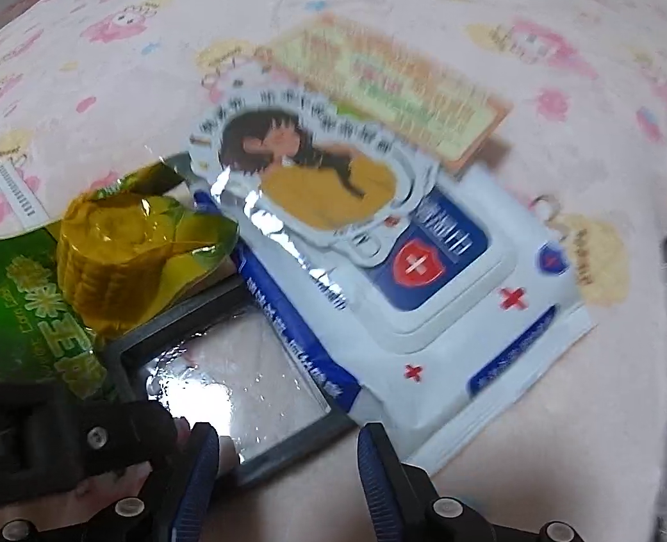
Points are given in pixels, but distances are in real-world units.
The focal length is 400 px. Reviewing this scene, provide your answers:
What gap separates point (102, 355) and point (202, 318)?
1.67 inches

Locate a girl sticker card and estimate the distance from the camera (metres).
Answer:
[312,174], 0.146 metres

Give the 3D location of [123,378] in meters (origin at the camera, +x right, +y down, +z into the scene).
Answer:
(-0.074, 0.037, 0.121)

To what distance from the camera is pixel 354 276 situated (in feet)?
0.41

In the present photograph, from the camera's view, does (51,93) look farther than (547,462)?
Yes

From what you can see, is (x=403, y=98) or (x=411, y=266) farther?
(x=403, y=98)

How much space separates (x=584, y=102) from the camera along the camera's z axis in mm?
194

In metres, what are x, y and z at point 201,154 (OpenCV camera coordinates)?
(-0.053, -0.049, 0.152)

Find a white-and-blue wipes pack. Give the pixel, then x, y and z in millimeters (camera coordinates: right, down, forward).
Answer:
(440, 289), at (34, 5, 121)

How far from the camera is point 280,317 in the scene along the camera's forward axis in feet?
0.41

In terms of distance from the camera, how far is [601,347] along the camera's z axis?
0.12 m

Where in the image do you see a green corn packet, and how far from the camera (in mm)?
(81, 277), 124 mm

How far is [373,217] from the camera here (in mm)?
135

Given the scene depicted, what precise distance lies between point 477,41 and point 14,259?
0.30 metres

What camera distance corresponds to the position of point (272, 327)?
0.433 ft

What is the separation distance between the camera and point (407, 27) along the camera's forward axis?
236 millimetres

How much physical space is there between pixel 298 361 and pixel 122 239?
78 mm

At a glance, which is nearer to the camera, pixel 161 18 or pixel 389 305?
pixel 389 305

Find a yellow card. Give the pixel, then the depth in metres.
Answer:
(389, 78), 0.172 metres

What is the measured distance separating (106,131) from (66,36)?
279mm

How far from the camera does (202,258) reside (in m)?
0.13
